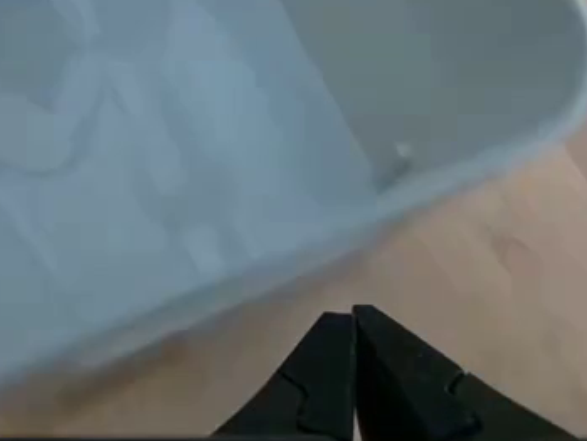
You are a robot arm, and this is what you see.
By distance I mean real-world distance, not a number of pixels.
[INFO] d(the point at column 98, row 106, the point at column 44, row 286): 52 mm
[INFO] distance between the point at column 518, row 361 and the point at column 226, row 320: 84 mm
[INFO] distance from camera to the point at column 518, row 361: 153 mm
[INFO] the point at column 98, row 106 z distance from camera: 152 mm
